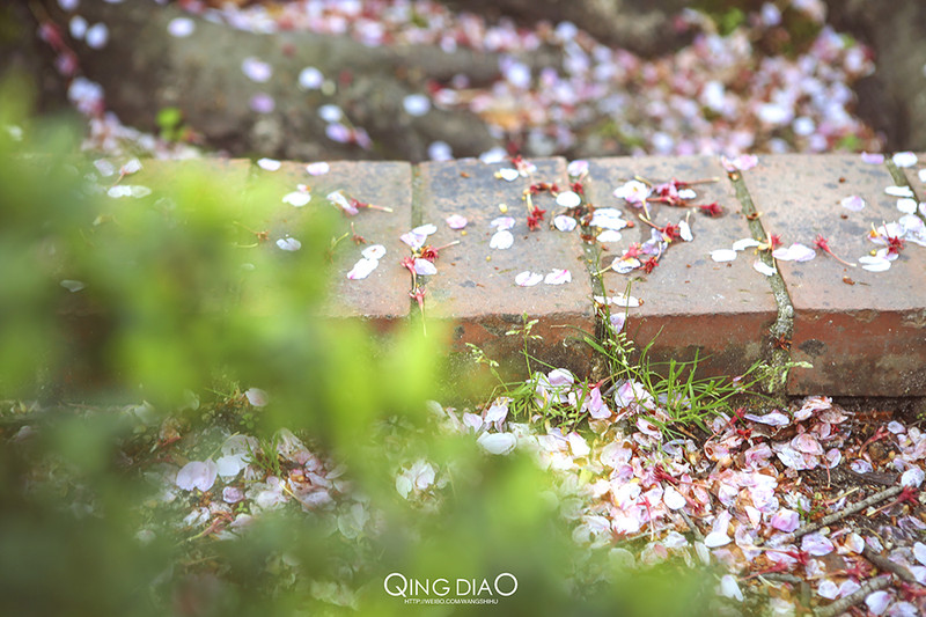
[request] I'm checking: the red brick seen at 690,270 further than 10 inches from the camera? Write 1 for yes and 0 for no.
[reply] 1
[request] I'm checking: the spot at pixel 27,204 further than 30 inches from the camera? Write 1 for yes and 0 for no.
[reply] 0
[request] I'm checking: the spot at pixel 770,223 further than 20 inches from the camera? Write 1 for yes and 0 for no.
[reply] 1
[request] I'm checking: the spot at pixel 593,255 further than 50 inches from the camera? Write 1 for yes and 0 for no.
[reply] 0
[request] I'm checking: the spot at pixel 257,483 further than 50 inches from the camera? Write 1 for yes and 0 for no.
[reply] 0
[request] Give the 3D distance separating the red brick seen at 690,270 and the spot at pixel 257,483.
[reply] about 0.316 metres
